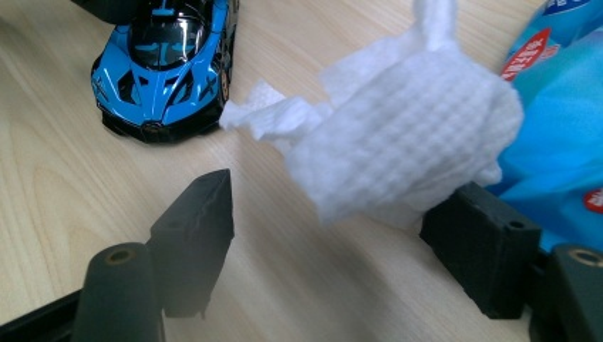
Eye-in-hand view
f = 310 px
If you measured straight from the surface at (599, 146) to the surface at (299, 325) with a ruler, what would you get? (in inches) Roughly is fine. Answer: Around 5 inches
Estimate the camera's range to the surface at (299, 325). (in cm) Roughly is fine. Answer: Around 12 centimetres
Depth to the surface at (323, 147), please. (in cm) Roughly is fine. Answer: Around 7 centimetres
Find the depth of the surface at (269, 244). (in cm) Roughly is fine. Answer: Around 14 centimetres
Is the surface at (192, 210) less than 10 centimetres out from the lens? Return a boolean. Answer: True
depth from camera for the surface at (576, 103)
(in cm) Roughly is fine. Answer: Around 12 centimetres
